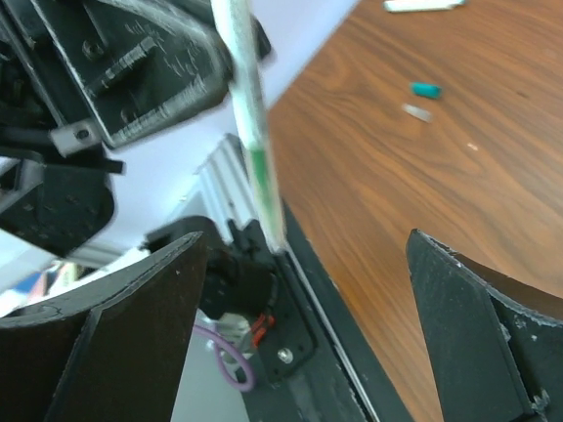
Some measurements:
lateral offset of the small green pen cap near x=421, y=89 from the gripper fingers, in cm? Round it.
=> right by 12 cm
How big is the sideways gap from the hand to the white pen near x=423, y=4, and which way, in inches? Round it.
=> right by 5 in
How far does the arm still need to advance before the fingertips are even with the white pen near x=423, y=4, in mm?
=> 380 mm
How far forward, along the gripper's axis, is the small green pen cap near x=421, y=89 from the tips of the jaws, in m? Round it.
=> 0.26 m
